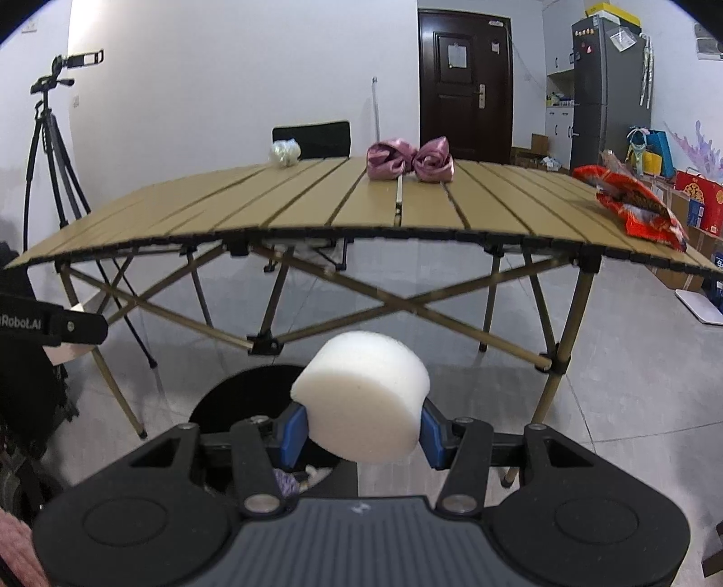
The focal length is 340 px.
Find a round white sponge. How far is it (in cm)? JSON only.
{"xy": [362, 390], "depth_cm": 11.6}
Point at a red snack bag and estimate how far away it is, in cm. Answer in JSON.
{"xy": [626, 196], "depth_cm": 31.3}
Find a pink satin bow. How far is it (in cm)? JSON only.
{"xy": [395, 157], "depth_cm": 43.5}
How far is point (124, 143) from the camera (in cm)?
177.1
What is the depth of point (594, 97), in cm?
171.6
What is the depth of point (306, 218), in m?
0.296
